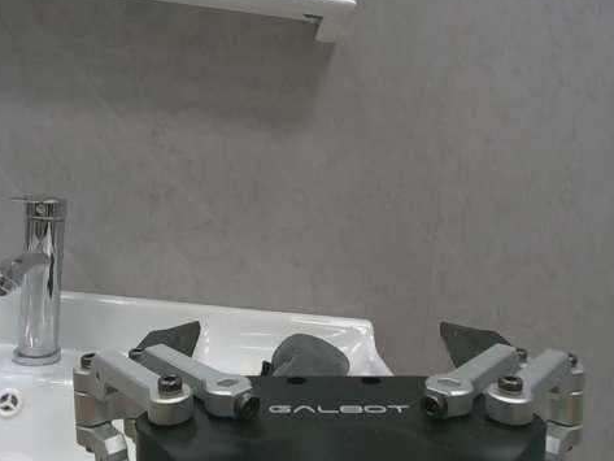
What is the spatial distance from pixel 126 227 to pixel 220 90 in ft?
0.710

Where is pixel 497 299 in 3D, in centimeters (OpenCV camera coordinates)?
(26.4, 9.5, 71.2)

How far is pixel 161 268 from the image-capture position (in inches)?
26.00

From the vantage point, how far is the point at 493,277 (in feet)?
2.329

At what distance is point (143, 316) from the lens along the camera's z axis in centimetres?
63.9

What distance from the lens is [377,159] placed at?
68.3 cm

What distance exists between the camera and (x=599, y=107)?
2.338 feet

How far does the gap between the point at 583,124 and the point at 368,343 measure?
43.2 cm

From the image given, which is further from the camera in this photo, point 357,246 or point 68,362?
point 357,246

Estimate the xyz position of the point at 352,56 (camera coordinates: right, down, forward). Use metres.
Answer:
(0.060, -0.233, 0.672)

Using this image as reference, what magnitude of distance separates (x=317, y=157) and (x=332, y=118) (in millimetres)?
56

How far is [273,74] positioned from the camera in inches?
26.05

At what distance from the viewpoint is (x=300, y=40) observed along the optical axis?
26.11 inches

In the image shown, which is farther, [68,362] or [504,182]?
[504,182]

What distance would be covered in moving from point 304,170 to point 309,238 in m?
0.090

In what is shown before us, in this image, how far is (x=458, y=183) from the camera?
69.7cm

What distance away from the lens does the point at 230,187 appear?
2.179ft

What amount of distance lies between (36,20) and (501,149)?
0.636 meters

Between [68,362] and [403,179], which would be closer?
[68,362]

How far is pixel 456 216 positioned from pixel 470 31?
0.253m

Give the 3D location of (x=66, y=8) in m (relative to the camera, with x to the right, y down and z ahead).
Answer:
(-0.307, -0.284, 0.629)
